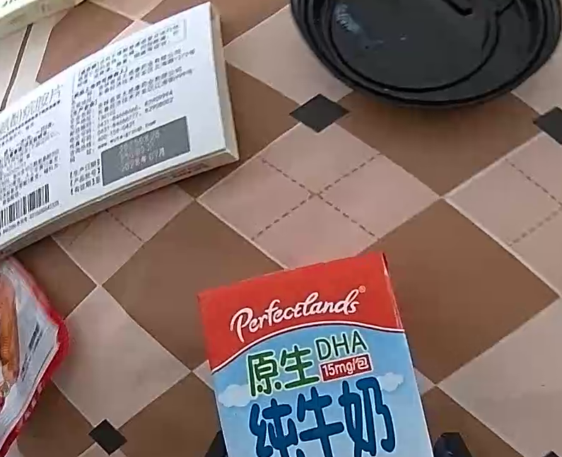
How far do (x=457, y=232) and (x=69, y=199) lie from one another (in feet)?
0.449

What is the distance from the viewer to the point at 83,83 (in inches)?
6.33

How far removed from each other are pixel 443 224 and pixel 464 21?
0.074m

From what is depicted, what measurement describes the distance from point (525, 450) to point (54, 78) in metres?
0.233

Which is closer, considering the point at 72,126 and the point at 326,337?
the point at 326,337

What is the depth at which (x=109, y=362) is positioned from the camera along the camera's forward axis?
5.89 inches

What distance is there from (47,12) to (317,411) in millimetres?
235

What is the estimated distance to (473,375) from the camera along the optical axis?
0.117 m

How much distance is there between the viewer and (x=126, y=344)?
14.9 centimetres

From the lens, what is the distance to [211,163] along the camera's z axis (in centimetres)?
14.5

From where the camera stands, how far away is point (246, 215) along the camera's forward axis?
0.145 meters

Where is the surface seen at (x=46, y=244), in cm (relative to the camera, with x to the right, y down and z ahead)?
(-10.0, 0.1, 16.8)

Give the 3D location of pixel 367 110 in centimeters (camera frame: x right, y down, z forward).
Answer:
(2.8, -4.1, 14.1)

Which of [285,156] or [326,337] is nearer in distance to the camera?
[326,337]

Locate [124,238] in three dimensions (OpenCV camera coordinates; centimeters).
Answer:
(-5.8, 0.1, 15.6)

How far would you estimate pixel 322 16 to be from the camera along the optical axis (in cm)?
14.3

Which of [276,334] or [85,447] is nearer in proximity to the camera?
[276,334]

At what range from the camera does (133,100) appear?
151 mm

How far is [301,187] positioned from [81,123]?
0.092m

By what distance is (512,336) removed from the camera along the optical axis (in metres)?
0.117

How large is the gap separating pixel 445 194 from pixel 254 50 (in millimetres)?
87
